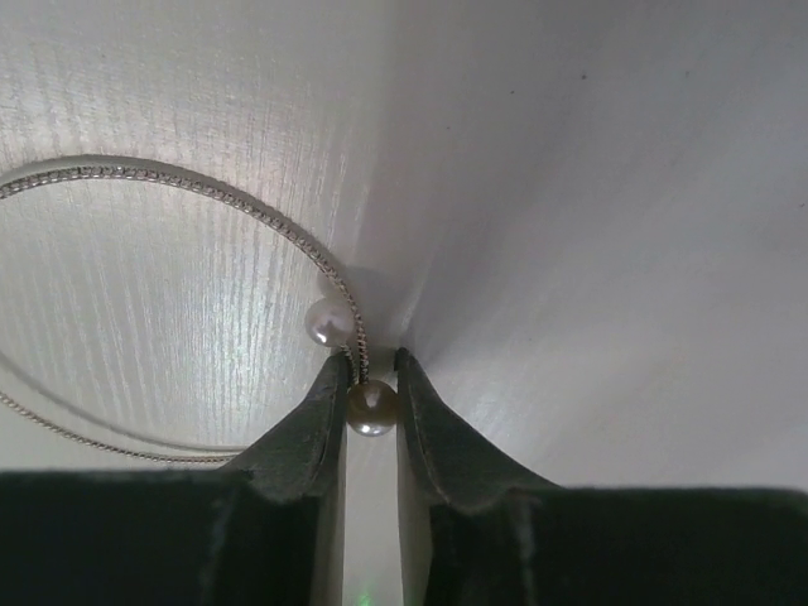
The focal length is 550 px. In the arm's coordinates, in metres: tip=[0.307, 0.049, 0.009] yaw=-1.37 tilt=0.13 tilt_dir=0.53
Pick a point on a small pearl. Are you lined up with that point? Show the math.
Small pearl: at (370, 397)
Going straight down, the gripper lands at: (375, 363)
Error right in the picture ≈ -0.001 m
Error up in the picture ≈ -0.006 m
Picture right, in the arm's axes = (cos(yaw), sin(yaw)) = (cos(-1.37), sin(-1.37)) = (0.199, -0.980)
Picture up, in the arm's axes = (-sin(yaw), cos(yaw)) = (0.980, 0.199)
Move = error right · picture right + error up · picture up = -0.001 · (0.199, -0.980) + (-0.006) · (0.980, 0.199) = (-0.006, 0.000) m
Goal = tip + move = (0.307, 0.049) + (-0.006, 0.000) = (0.301, 0.049) m
Length of the move = √((-0.006)² + 0.000²) = 0.006 m
Lined up (within 0.02 m)? 0.006 < 0.02, so yes
